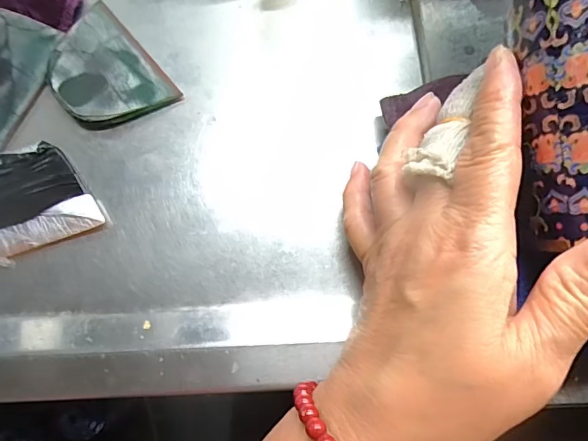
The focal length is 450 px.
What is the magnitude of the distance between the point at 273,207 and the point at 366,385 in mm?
123

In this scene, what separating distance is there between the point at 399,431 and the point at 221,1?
26.4 cm

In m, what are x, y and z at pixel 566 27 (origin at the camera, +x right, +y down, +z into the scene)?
(0.091, -0.064, 0.158)

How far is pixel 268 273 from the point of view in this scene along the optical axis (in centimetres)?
24.8

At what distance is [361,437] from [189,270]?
0.129m

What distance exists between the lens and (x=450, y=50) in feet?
0.874

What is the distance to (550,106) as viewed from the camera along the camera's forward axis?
165mm

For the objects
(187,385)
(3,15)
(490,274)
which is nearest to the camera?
(490,274)

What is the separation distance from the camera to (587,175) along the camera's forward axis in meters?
0.157

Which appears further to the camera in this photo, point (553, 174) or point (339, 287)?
point (339, 287)

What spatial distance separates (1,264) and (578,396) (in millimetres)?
306

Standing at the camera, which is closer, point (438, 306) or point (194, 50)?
point (438, 306)

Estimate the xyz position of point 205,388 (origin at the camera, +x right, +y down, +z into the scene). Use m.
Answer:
(-0.046, 0.088, 0.233)

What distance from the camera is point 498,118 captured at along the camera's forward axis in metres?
0.170

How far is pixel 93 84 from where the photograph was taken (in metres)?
0.266

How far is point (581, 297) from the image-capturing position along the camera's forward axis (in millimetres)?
147

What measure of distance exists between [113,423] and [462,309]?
668 millimetres

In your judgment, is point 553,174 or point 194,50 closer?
point 553,174

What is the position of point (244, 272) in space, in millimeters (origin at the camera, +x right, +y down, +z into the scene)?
(-27, 29, 249)

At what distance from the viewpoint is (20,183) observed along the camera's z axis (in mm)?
251

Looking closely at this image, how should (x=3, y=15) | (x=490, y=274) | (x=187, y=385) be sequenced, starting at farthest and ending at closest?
(x=3, y=15), (x=187, y=385), (x=490, y=274)

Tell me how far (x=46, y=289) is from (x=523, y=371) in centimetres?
23.6

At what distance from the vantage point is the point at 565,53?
0.521 feet
